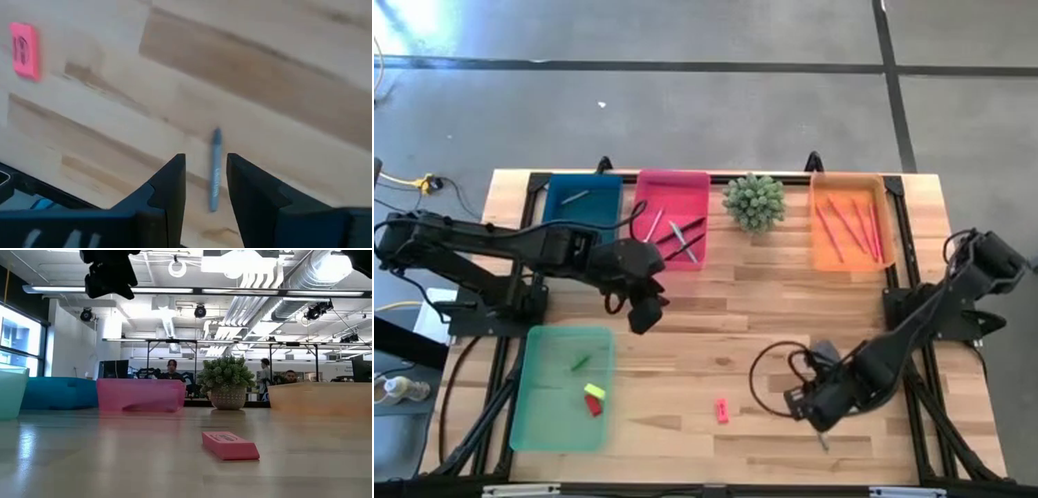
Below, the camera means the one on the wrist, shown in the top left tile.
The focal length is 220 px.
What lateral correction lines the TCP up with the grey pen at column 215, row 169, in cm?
right: 1.6 cm
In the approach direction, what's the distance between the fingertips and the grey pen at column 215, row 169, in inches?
3.5 in
